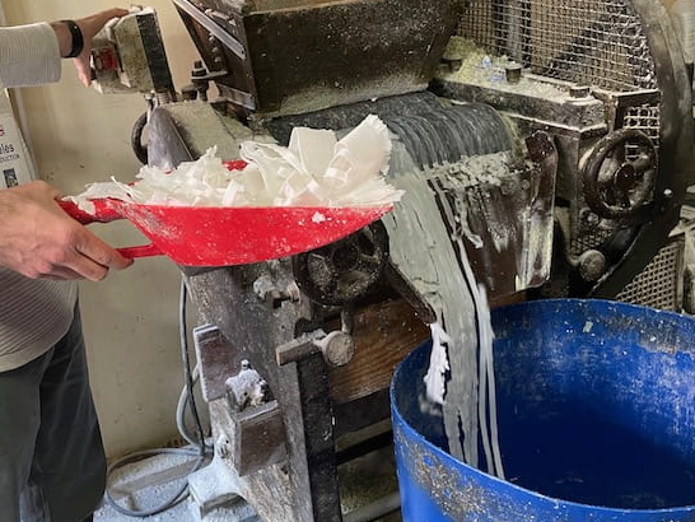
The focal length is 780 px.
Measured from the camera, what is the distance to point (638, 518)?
785 millimetres

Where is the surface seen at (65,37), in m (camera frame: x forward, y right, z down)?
(1.47, -0.54, -0.43)

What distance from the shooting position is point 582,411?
127cm

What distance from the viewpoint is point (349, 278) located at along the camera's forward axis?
1042 millimetres

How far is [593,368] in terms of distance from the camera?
1227 millimetres

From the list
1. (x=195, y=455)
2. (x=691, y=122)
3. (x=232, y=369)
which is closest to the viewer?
(x=691, y=122)

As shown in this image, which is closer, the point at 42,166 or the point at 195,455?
the point at 42,166

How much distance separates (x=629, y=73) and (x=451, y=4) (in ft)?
1.05

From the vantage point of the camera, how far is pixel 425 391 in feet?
3.78

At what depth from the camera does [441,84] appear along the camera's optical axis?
1.47 metres

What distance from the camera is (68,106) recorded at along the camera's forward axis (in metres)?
1.74

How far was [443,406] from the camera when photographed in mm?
1168

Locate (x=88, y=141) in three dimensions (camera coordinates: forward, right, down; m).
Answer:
(1.79, -0.60, -0.28)

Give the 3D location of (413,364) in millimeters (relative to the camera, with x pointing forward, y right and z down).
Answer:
(1120, 92, 145)

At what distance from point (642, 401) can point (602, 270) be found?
0.27m

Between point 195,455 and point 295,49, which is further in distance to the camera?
point 195,455

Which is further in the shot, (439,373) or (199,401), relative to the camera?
(199,401)

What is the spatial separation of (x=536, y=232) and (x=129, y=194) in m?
0.66

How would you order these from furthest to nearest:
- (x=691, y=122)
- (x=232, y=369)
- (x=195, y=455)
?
(x=195, y=455) > (x=232, y=369) > (x=691, y=122)

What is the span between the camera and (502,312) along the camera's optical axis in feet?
3.96

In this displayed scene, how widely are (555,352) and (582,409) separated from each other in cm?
11

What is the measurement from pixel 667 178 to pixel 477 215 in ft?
1.12

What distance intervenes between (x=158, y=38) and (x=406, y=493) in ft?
3.03
